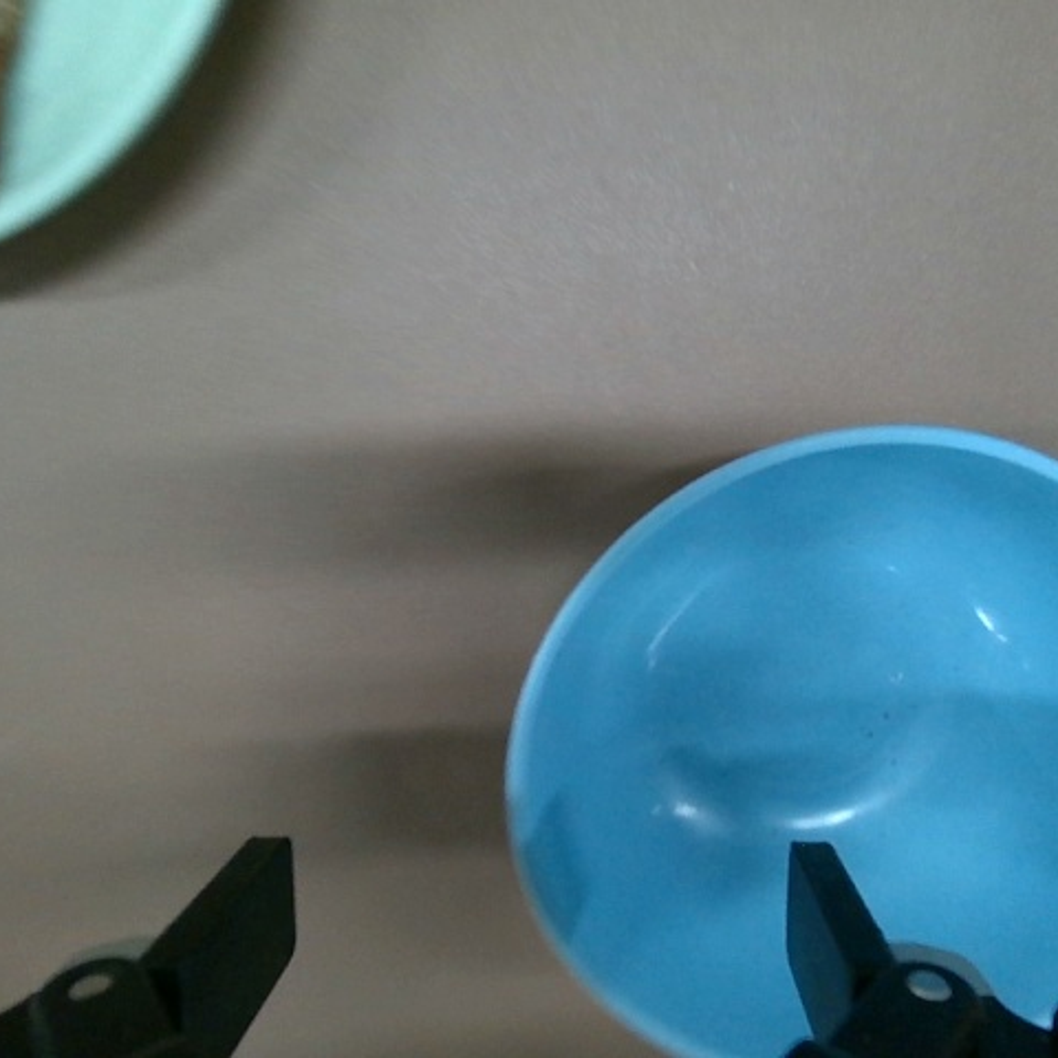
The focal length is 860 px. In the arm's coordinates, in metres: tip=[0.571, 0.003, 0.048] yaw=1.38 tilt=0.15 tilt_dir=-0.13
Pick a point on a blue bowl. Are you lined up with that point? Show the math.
Blue bowl: at (902, 644)
Going straight down, the gripper lands at: (544, 857)
Error right in the picture ≈ 0.082 m
Error up in the picture ≈ 0.027 m
Picture right, in the arm's axes = (cos(yaw), sin(yaw)) = (cos(1.38), sin(1.38)) = (0.190, 0.982)
Picture up, in the arm's axes = (-sin(yaw), cos(yaw)) = (-0.982, 0.190)
Move = error right · picture right + error up · picture up = 0.082 · (0.190, 0.982) + 0.027 · (-0.982, 0.190) = (-0.011, 0.086) m
Goal = tip + move = (0.571, 0.003) + (-0.011, 0.086) = (0.560, 0.089) m
Distance to move = √((-0.011)² + 0.086²) = 0.087 m
Lined up (within 0.02 m)? 0.087 ≥ 0.02, so no
